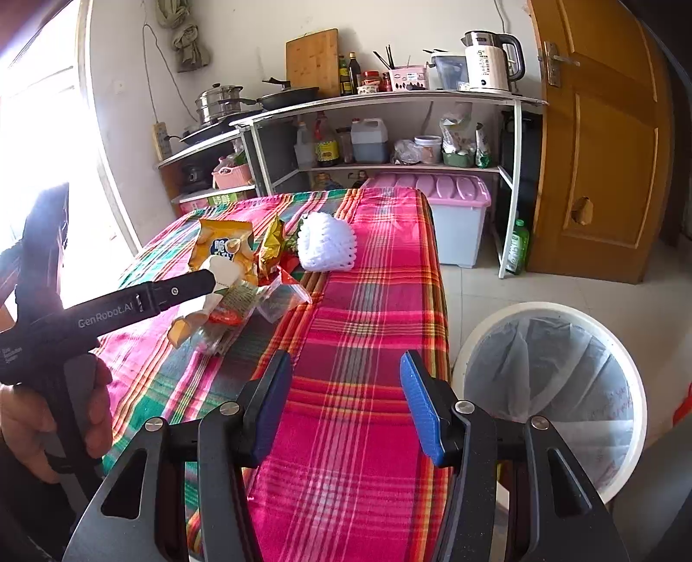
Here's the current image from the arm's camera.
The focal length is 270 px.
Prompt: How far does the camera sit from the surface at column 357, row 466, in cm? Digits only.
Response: 13.2

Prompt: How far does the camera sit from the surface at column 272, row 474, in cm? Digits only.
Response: 13.0

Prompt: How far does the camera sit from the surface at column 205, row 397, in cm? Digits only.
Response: 18.2

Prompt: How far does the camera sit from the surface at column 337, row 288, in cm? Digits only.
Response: 26.4

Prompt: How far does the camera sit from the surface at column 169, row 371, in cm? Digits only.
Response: 20.6

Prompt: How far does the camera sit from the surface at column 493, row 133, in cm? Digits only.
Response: 93.0

